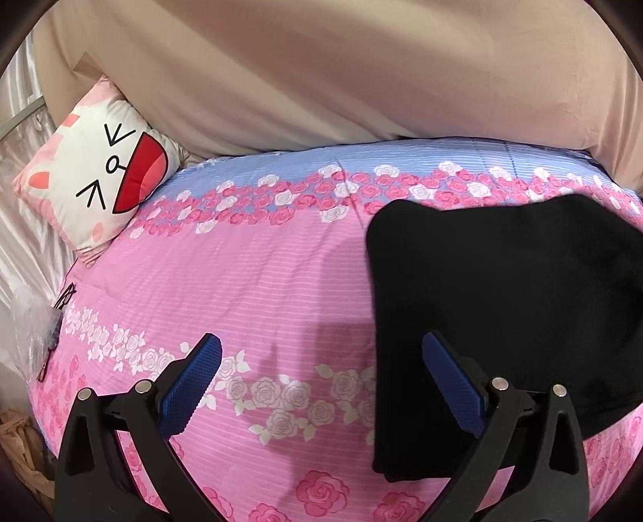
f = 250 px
1. Compute the norm of the vector from the surface at 460,295 to the bed located at 257,281. Give it in centimetres. Answer in JSON.
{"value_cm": 19.5}
2. Determine whether the surface at 460,295 or the bed located at 257,281 is closer to the camera. Answer in JSON.
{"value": "surface at 460,295"}
3. Range to the surface at 328,465, in centimetres? Answer in JSON.
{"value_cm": 13.1}
